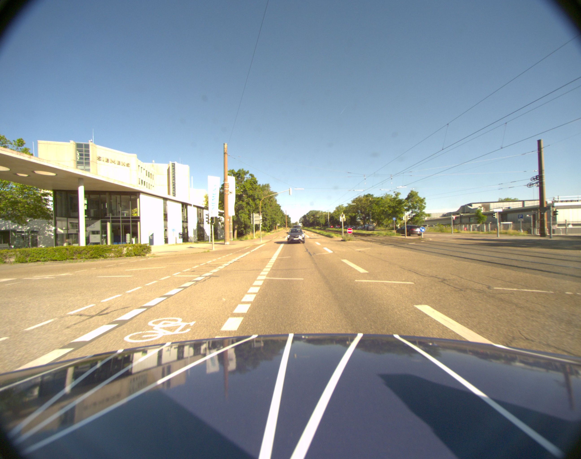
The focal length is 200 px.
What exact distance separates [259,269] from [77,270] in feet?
31.3

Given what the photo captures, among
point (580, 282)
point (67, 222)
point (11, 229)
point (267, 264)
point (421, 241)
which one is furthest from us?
point (11, 229)

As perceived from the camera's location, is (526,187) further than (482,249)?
Yes

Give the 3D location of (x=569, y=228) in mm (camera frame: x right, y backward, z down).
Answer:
(50739, -37221, -612)

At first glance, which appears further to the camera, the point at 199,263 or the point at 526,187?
the point at 526,187

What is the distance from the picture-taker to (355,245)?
18.0 meters

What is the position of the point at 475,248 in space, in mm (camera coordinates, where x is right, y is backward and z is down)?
(12457, -13818, 1152)

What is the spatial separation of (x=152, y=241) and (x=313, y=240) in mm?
23675

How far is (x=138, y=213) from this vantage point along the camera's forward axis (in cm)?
2901

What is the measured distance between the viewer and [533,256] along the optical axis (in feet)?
34.0

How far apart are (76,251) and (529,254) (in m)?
26.8

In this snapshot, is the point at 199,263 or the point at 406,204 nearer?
the point at 199,263

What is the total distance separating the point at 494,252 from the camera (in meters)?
12.0

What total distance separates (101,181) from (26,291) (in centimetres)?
2141

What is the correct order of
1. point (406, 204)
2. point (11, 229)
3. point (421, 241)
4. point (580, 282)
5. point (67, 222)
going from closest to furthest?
point (580, 282), point (421, 241), point (67, 222), point (11, 229), point (406, 204)

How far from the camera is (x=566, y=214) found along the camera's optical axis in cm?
3735

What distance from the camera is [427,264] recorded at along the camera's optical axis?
879 cm

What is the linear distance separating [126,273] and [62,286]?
6.68 feet

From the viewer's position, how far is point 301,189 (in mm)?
34853

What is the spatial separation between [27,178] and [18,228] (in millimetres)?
21972

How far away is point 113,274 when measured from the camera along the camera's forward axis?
28.7ft

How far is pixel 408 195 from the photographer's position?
168 feet

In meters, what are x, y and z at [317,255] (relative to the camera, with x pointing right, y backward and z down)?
(1.66, -12.84, 1.48)
